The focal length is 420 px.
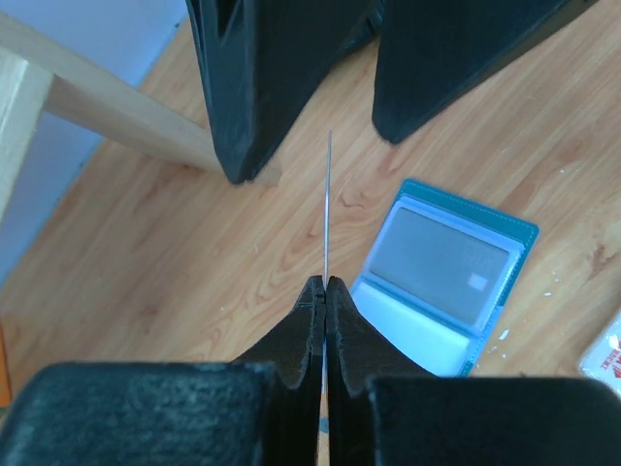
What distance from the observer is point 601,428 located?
0.030m

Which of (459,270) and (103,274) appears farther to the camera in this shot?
(103,274)

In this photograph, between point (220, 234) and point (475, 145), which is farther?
point (220, 234)

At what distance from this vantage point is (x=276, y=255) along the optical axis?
37.5cm

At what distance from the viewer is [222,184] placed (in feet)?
1.394

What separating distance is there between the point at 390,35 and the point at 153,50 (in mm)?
489

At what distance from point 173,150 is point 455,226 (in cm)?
23.4

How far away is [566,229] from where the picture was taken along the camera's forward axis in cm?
26.3

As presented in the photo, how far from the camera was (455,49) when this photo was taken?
0.117 metres

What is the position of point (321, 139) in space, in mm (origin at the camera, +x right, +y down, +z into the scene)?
(10, -84, 376)

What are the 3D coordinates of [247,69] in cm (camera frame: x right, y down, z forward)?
(-1.3, -3.3, 8.5)

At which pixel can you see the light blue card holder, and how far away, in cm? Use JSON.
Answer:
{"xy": [447, 275], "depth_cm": 28.2}

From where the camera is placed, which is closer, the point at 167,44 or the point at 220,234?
the point at 220,234

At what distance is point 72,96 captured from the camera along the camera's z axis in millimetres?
252

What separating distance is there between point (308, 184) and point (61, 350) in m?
0.370

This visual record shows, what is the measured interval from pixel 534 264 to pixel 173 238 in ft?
1.121

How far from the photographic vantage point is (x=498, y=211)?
0.283m

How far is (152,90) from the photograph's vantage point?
518 millimetres
